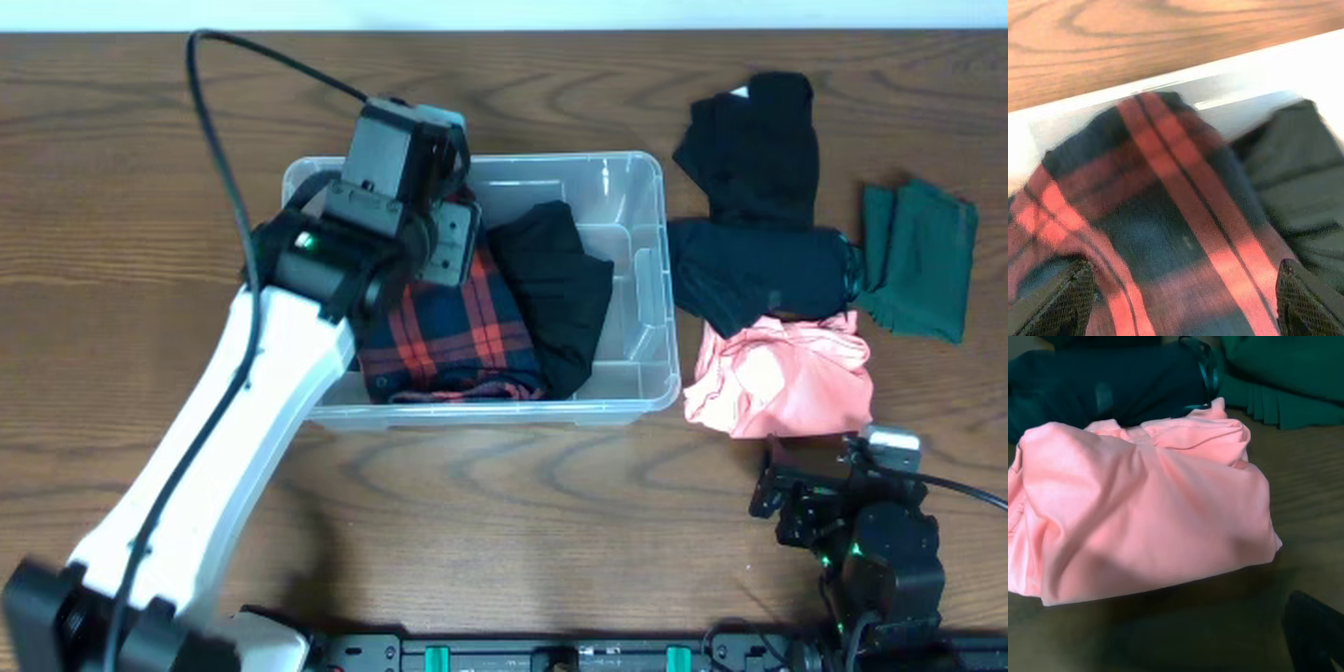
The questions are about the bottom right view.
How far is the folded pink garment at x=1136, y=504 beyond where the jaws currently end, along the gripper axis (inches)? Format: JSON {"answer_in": 2.3}
